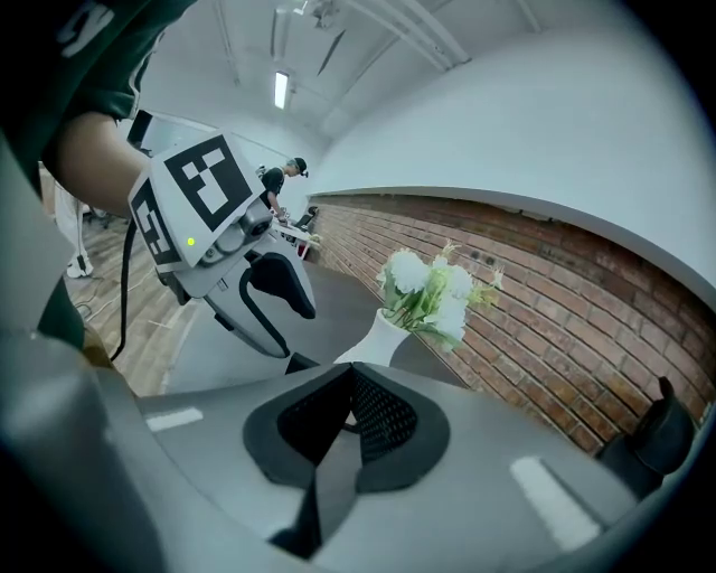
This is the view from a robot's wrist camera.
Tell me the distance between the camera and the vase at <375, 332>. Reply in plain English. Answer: The picture puts the vase at <375, 332> at a depth of 241 mm.
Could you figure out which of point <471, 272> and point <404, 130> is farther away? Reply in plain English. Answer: For point <471, 272> versus point <404, 130>, the deeper object is point <404, 130>.
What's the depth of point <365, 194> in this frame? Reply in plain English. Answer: Point <365, 194> lies at roughly 1582 mm from the camera.
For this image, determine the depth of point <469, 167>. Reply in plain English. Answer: In this image, the depth of point <469, 167> is roughly 576 mm.
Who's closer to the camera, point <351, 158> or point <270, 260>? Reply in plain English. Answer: The nearer to the camera, of point <351, 158> and point <270, 260>, is point <270, 260>.
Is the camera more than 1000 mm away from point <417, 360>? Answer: no
